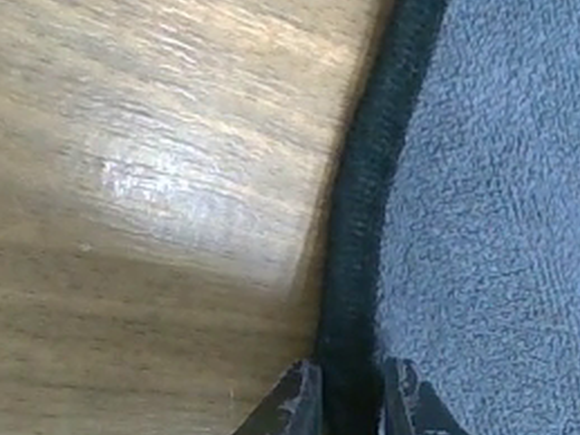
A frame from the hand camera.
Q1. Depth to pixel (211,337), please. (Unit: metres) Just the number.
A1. 0.142

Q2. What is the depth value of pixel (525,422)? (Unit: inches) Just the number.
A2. 6.7

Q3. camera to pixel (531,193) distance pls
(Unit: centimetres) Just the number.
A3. 16.0

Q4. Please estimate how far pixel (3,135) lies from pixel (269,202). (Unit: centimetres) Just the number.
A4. 4.2

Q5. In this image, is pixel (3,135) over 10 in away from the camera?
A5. no

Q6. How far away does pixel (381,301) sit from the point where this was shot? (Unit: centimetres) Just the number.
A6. 15.2

